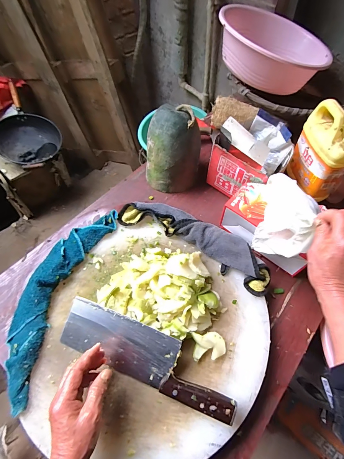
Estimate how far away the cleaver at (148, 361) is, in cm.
43.3
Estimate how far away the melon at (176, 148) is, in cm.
64.9
